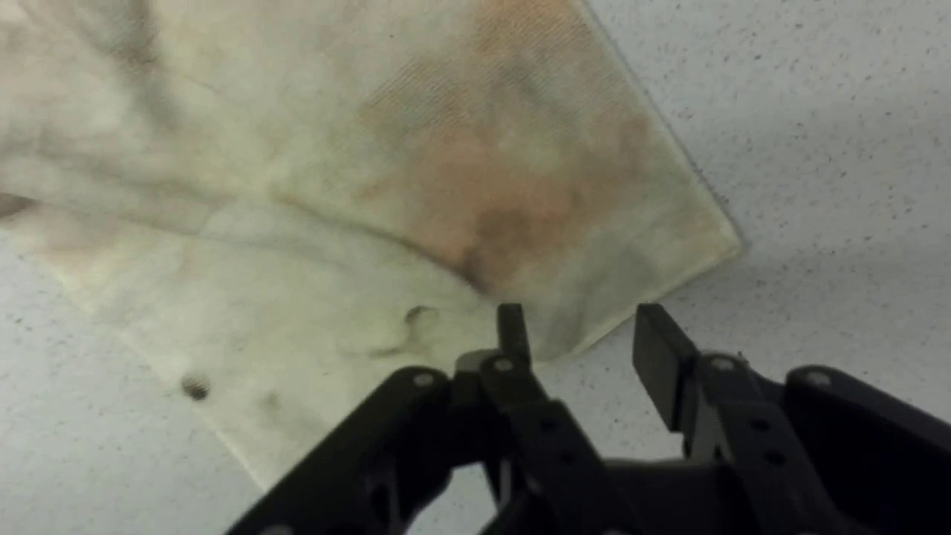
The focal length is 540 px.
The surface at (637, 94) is 0.0 centimeters above the counter.
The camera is 24.5 centimeters above the counter.
